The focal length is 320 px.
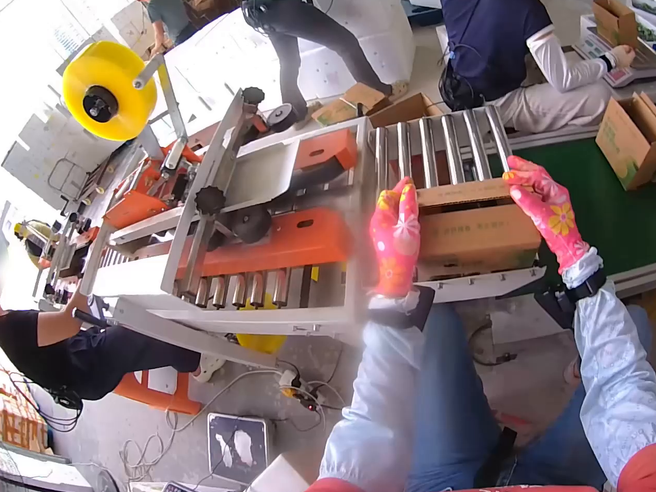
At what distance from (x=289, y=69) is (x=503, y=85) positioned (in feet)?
3.554

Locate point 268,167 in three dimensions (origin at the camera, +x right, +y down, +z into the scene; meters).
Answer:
(-0.123, -0.157, 0.622)

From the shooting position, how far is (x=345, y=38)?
1.257 metres

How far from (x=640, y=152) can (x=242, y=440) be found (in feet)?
4.950

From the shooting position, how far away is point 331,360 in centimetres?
112.6

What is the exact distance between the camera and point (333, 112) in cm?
125.0

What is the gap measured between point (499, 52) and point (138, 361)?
1.663 metres

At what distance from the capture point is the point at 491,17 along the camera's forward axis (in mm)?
652

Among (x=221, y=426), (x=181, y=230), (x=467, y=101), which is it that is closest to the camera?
(x=181, y=230)

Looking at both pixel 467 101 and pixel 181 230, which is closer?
pixel 181 230

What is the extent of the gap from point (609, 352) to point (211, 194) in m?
0.668

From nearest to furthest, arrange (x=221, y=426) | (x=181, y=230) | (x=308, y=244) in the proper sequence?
(x=181, y=230)
(x=308, y=244)
(x=221, y=426)

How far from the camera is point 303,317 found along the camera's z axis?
0.590 metres

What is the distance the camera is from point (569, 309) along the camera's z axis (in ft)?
1.077

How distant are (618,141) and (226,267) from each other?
3.281 ft

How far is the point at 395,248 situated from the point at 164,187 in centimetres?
58.5

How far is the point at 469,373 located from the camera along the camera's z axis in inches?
21.01

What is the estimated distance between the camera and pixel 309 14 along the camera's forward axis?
1162 millimetres

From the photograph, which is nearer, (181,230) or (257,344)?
(181,230)

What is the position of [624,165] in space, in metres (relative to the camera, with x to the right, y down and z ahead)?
(0.711, -0.196, 0.503)

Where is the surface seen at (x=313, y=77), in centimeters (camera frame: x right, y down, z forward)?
(-11.7, -101.7, 174.1)

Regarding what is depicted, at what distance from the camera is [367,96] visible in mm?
1174
